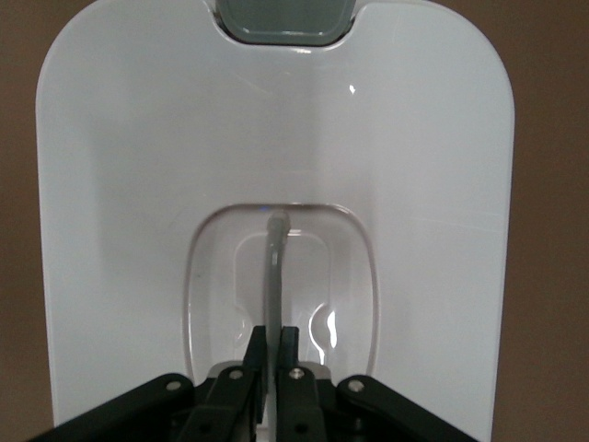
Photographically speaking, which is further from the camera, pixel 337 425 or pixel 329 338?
pixel 329 338

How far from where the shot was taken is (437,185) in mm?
179

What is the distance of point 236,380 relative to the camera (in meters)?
0.115

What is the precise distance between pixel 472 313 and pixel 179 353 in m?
0.158

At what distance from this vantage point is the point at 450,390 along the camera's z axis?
0.626ft

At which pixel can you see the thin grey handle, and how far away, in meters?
(274, 263), 0.179 meters

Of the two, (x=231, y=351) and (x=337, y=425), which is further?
(x=231, y=351)

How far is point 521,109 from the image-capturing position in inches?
7.08

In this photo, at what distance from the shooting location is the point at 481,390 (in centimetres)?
19.1

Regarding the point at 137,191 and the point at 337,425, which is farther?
the point at 137,191

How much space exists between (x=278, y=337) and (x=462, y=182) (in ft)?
0.384

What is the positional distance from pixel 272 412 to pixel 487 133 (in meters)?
0.162

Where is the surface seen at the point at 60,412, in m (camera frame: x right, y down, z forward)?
(-0.133, 0.106, 0.199)

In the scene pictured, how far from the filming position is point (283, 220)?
183 mm

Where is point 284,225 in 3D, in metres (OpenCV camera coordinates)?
(-0.006, 0.000, 0.182)

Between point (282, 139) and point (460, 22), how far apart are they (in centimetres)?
10.2

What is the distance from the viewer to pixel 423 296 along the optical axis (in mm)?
186

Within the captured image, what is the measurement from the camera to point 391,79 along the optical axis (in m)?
0.174
